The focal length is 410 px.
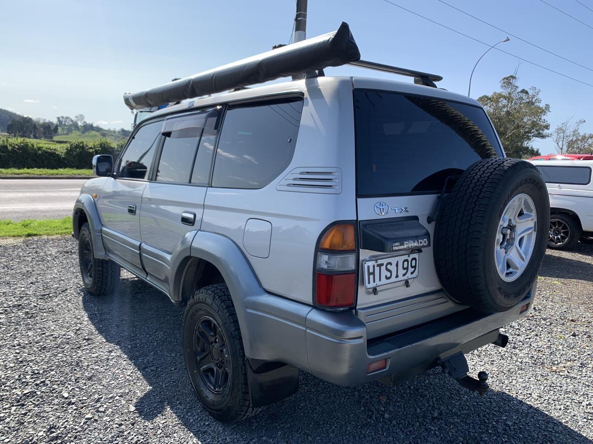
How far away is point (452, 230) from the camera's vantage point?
2.07m

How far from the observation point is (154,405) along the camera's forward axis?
2627 millimetres

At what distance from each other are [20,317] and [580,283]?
22.4 feet

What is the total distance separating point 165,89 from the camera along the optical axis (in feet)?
11.7

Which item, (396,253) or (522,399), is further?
(522,399)

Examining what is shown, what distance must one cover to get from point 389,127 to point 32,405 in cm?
275

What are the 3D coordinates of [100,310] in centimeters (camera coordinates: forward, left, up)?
(419, 200, -91)

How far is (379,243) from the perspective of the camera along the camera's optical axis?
1.85 meters

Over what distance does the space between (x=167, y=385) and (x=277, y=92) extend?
2113mm

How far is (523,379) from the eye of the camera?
305 centimetres

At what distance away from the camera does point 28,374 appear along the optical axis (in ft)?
9.57

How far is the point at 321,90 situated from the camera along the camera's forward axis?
2062 mm

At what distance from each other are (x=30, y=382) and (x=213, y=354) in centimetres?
140

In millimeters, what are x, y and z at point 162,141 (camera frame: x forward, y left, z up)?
(3369, 1102, 660)

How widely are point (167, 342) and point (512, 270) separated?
2716 millimetres

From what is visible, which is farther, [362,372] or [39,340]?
[39,340]

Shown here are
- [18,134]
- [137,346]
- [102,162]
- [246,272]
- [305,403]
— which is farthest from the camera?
[18,134]

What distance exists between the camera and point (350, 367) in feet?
5.97

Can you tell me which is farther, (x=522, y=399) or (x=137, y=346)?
(x=137, y=346)

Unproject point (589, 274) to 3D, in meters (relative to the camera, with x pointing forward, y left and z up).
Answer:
(6.21, -4.44, -0.80)

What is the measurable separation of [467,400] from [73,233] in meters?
4.57

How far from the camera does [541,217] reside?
7.83 ft

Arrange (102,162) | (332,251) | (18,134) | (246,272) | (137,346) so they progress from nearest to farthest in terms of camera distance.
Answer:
1. (332,251)
2. (246,272)
3. (137,346)
4. (102,162)
5. (18,134)
